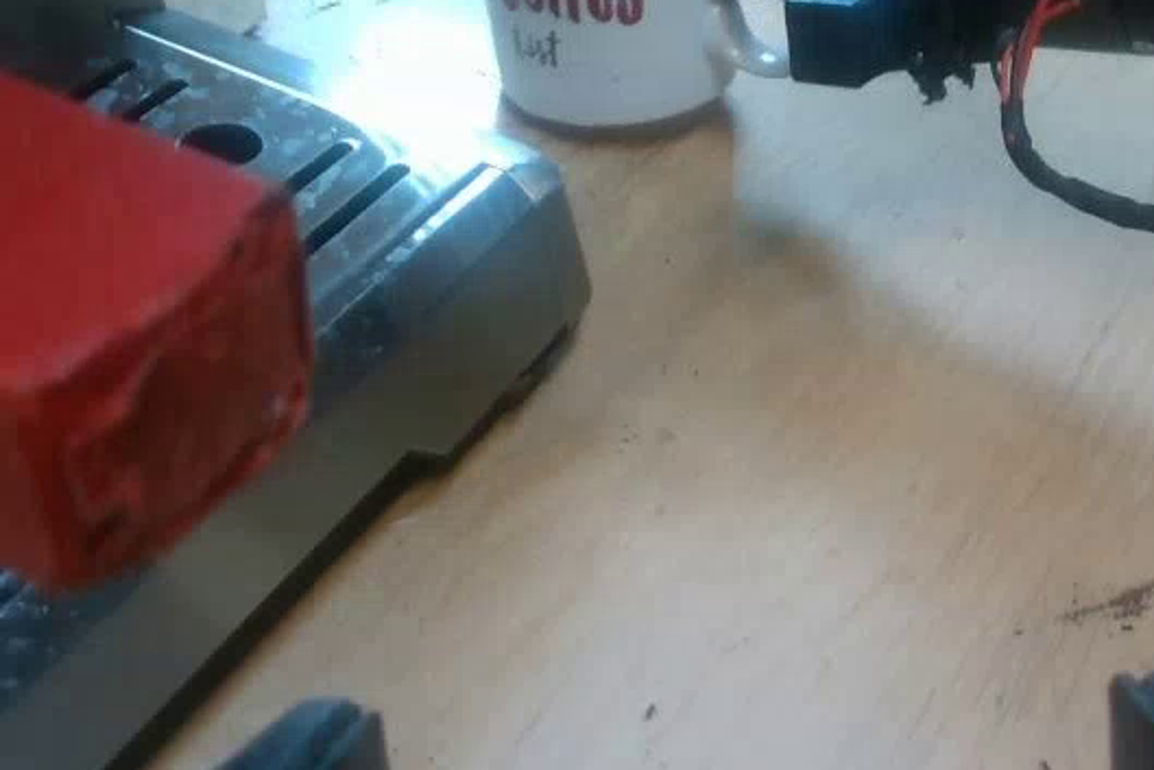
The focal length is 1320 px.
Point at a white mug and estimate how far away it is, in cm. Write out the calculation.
Position in the image: (600, 20)
Endpoints: (491, 22), (747, 22)
Span in pixels = 747 − 491 = 256 px
True span ≈ 7.8 cm
Depth = focal length × true span ÷ span in pixels = 1320 × 7.8 ÷ 256 = 40.2 cm
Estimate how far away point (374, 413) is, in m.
0.277
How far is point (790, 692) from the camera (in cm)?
28.4
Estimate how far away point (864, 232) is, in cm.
40.5
